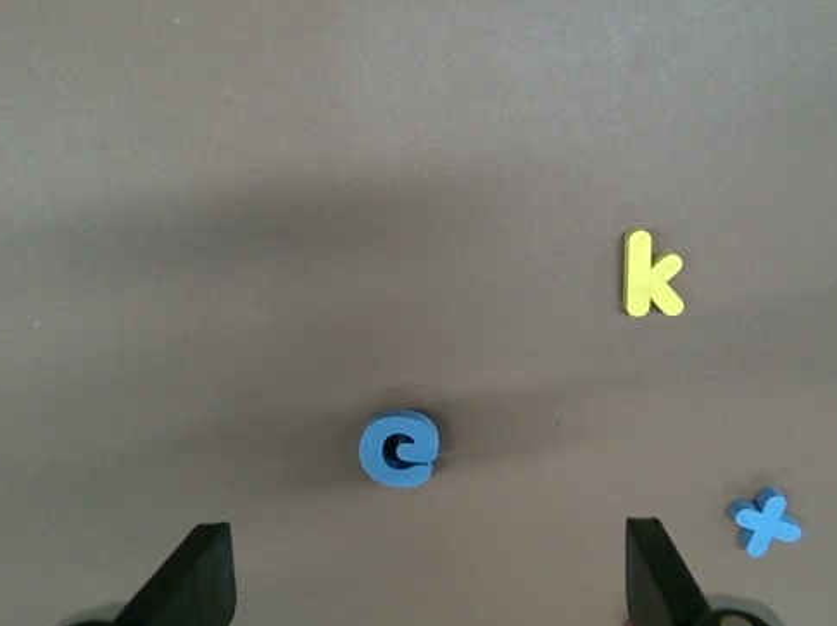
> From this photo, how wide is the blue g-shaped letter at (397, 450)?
~3.2cm
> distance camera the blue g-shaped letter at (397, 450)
~26.6cm
